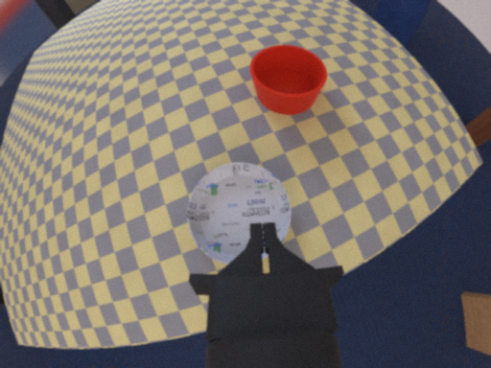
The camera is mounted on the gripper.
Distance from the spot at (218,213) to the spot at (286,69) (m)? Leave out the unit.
0.222
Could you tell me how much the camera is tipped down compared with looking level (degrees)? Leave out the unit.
74
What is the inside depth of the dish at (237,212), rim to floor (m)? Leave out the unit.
0.015
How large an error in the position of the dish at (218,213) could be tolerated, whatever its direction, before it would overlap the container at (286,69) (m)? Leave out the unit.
0.080
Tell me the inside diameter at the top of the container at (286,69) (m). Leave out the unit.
0.086
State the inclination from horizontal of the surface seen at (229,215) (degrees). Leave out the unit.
0
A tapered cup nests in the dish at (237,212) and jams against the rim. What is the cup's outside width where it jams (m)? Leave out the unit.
0.103
